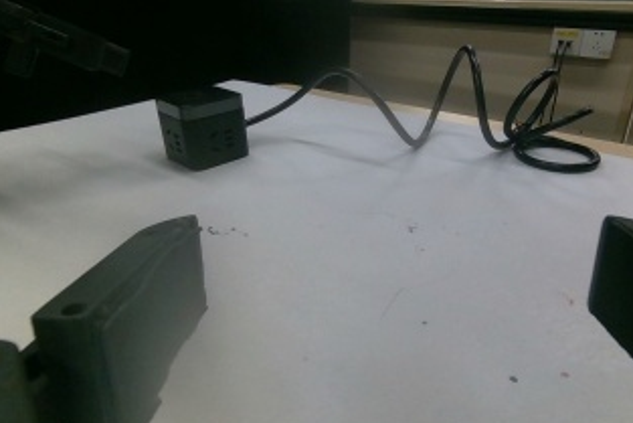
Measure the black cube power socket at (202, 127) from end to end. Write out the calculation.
Physical size ≈ 7.2 cm
Opposite edges: (161, 135), (243, 121)
Apparent size = √((243 − 161)² + (135 − 121)²) = 83 px
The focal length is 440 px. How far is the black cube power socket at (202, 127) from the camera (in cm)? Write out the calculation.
Distance = focal length × physical size / apparent size = 440 × 7.2 / 83 = 38.2 cm
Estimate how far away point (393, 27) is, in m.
1.667
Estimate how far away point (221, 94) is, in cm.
38.0
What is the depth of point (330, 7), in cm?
127.9
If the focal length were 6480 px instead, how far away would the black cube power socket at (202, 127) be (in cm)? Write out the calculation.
Distance = focal length × physical size / apparent size = 6480 × 7.2 / 83 = 562.1 cm
